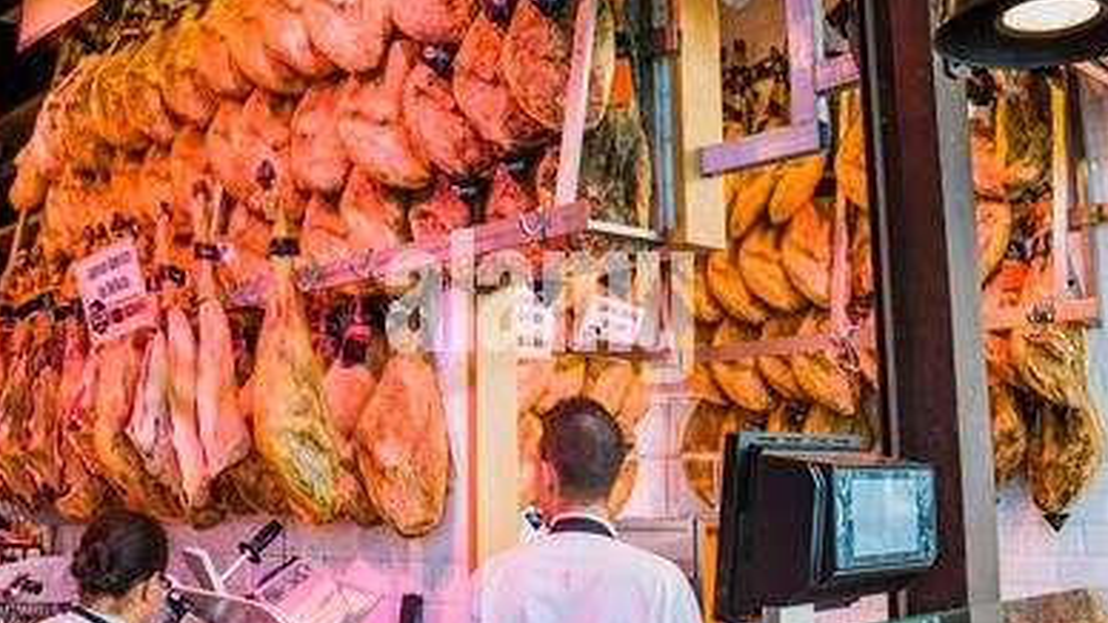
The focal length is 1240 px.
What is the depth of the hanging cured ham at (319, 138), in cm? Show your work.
Endpoints: (313, 84), (329, 195)
True size ≈ 37.8 cm
Size in the image = √((329 - 313)² + (195 - 84)²) = 112 px
Depth = focal length × true size / size in the image = 1240 × 37.8 / 112 = 418.5 cm
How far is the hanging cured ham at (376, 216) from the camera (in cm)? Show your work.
Endpoints: (359, 170), (359, 252)
True size ≈ 26.4 cm
Size in the image = 252 - 170 = 82 px
Depth = focal length × true size / size in the image = 1240 × 26.4 / 82 = 399.2 cm
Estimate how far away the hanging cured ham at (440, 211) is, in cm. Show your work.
Endpoints: (407, 212), (472, 212)
True size ≈ 19.8 cm
Size in the image = 472 - 407 = 65 px
Depth = focal length × true size / size in the image = 1240 × 19.8 / 65 = 377.7 cm
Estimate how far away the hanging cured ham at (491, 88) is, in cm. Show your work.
Endpoints: (476, 16), (529, 147)
True size ≈ 39.6 cm
Size in the image = √((529 - 476)² + (147 - 16)²) = 141 px
Depth = focal length × true size / size in the image = 1240 × 39.6 / 141 = 348.3 cm
